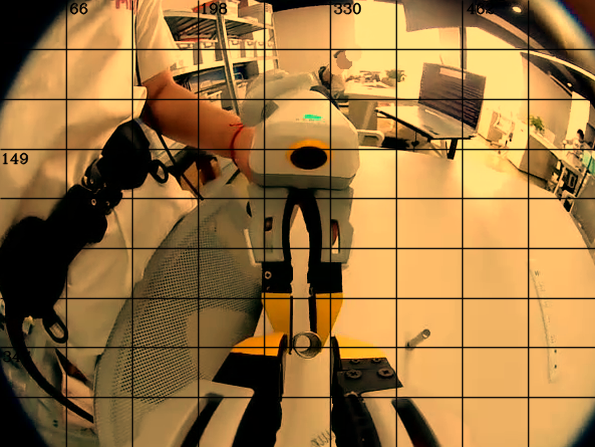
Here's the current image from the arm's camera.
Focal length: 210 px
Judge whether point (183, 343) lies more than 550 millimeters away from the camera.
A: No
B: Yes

A

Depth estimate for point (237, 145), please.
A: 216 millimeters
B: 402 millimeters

A

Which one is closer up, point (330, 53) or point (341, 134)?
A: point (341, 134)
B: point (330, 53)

A

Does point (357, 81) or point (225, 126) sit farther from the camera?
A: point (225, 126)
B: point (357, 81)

B

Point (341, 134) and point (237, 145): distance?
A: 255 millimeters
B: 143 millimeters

B

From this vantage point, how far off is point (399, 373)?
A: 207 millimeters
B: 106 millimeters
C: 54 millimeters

A

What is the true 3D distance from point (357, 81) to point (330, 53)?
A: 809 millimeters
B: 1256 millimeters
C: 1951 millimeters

B

